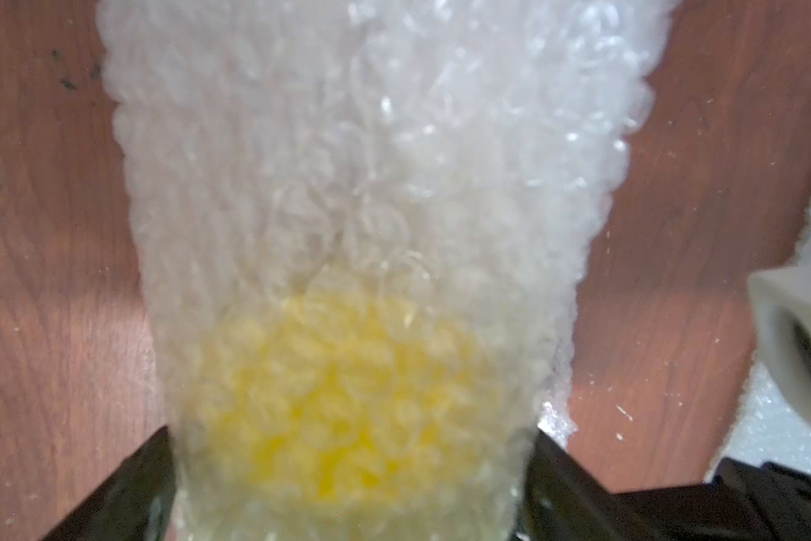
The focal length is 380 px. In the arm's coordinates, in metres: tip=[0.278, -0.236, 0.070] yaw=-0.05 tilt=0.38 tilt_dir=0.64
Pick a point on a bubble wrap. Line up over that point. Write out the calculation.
Bubble wrap: pixel (765, 421)
Spot straight below the gripper: (311, 323)
Error right in the image ≈ 0.295 m
Error up in the image ≈ -0.106 m
Image right, in the arm's axes = (cos(yaw), sin(yaw)) = (cos(-0.05), sin(-0.05)) = (0.999, -0.050)
Image up, in the arm's axes = (-sin(yaw), cos(yaw)) = (0.050, 0.999)
Move = error right × image right + error up × image up = 0.295 × (0.999, -0.050) + (-0.106) × (0.050, 0.999) = (0.289, -0.121) m
Target = tip + move = (0.278, -0.236) + (0.289, -0.121) = (0.567, -0.357) m
Distance to move = √(0.289² + (-0.121)²) = 0.313 m
Already lined up (within 0.02 m)? 0.313 ≥ 0.02, so no
